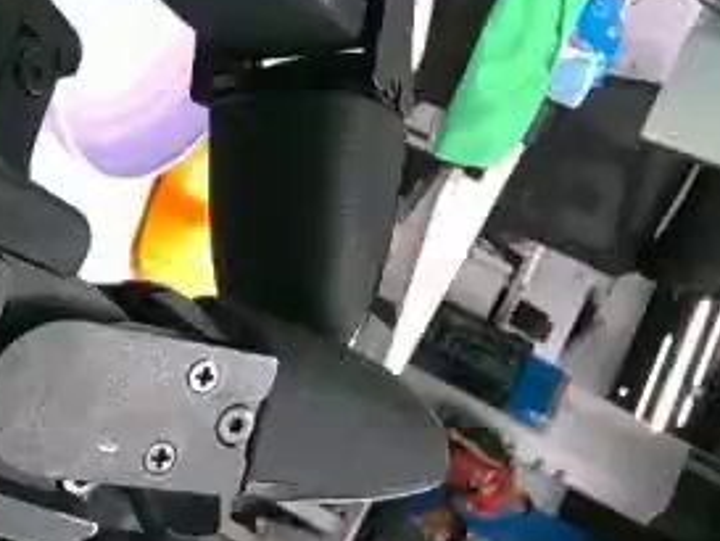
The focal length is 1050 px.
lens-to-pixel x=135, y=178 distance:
37 centimeters.
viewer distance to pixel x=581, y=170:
196 centimeters.
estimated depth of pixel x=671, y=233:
193 centimeters.
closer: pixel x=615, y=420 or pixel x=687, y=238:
Pixel x=687, y=238.
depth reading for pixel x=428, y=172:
118 centimeters.
